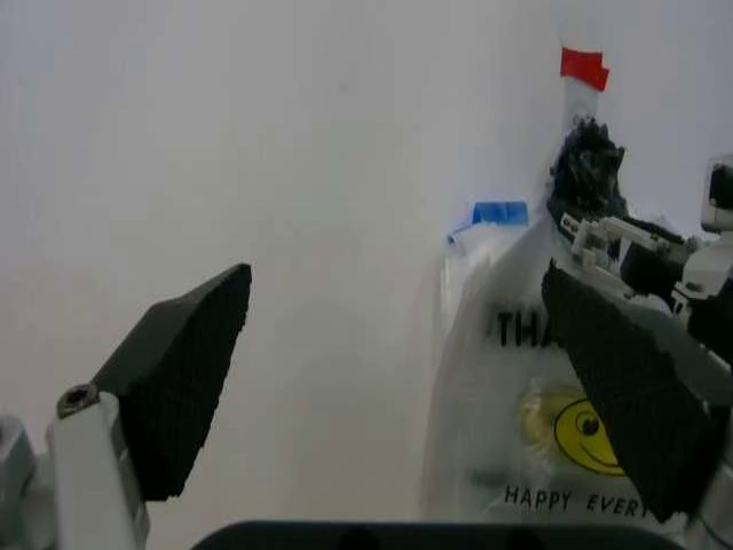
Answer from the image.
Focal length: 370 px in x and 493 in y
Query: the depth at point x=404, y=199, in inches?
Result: Approx. 17.3 inches
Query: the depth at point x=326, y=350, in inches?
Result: Approx. 17.5 inches
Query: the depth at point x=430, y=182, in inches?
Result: Approx. 17.3 inches
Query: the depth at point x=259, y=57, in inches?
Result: Approx. 16.5 inches
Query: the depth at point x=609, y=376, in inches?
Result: Approx. 3.6 inches
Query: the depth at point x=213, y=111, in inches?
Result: Approx. 16.5 inches
